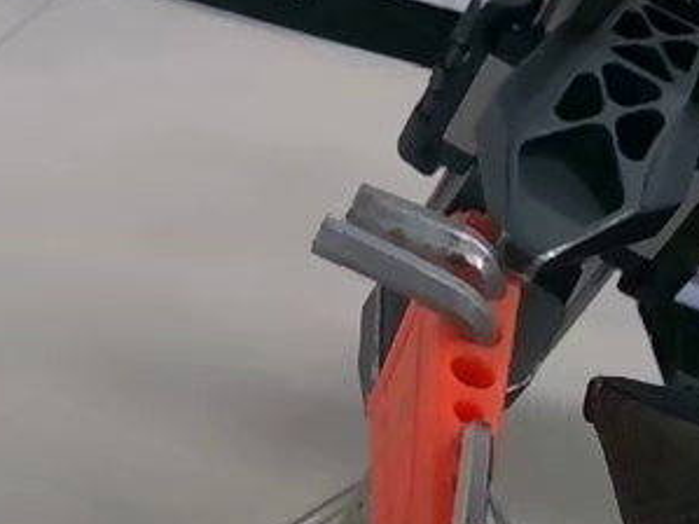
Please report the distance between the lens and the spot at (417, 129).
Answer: Approx. 173 mm.
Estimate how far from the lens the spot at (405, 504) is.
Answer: Approx. 105 mm.
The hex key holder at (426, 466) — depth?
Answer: Approx. 104 mm.
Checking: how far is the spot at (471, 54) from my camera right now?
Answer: Approx. 167 mm.
